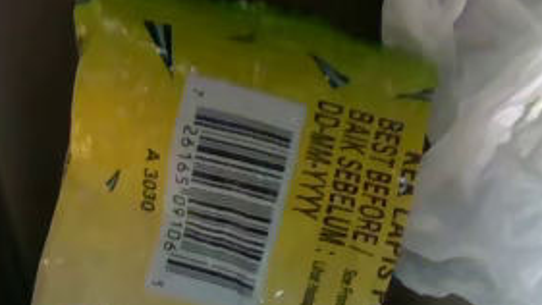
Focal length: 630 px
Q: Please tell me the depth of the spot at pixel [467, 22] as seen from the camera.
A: 3.9 in
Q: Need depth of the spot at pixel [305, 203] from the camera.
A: 3.6 in
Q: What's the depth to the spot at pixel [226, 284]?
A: 3.6 in
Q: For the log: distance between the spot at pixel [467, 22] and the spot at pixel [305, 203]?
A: 1.5 in
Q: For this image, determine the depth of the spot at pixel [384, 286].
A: 3.6 in
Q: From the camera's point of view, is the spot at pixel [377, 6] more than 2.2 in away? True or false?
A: true
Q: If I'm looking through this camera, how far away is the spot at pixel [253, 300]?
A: 3.5 in
